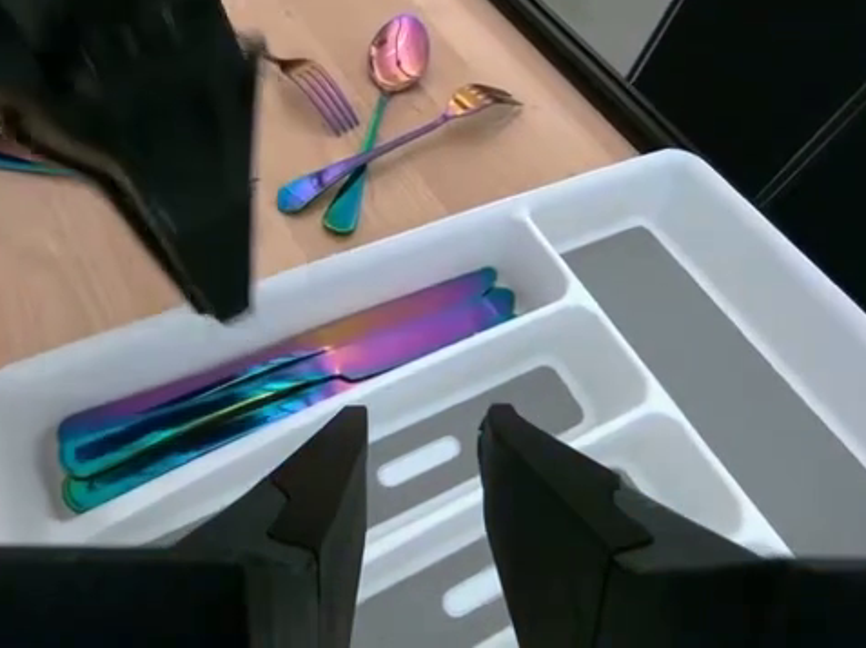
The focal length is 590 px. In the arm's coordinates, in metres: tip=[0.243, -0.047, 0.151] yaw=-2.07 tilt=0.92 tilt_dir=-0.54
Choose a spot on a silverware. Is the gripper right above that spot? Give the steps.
Silverware: pixel (275, 387)
Spot straight below the gripper: (376, 565)
Error right in the image ≈ -0.048 m
Error up in the image ≈ 0.079 m
Image right, in the arm's axes = (cos(yaw), sin(yaw)) = (cos(-2.07), sin(-2.07)) = (-0.479, -0.878)
Image up, in the arm's axes = (-sin(yaw), cos(yaw)) = (0.878, -0.479)
Move = error right · image right + error up · image up = -0.048 · (-0.479, -0.878) + 0.079 · (0.878, -0.479) = (0.092, 0.004) m
Target = tip + move = (0.243, -0.047) + (0.092, 0.004) = (0.335, -0.043) m
Distance to move = √(0.092² + 0.004²) = 0.092 m
Lined up (within 0.02 m)? 0.092 ≥ 0.02, so no
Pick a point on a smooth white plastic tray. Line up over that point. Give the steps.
Smooth white plastic tray: pixel (638, 195)
Spot straight below the gripper: (376, 565)
Error right in the image ≈ 0.156 m
Error up in the image ≈ 0.208 m
Image right, in the arm's axes = (cos(yaw), sin(yaw)) = (cos(-2.07), sin(-2.07)) = (-0.479, -0.878)
Image up, in the arm's axes = (-sin(yaw), cos(yaw)) = (0.878, -0.479)
Move = error right · image right + error up · image up = 0.156 · (-0.479, -0.878) + 0.208 · (0.878, -0.479) = (0.108, -0.237) m
Target = tip + move = (0.243, -0.047) + (0.108, -0.237) = (0.351, -0.284) m
Distance to move = √(0.108² + (-0.237)²) = 0.260 m
Already lined up (within 0.02 m)? 0.260 ≥ 0.02, so no
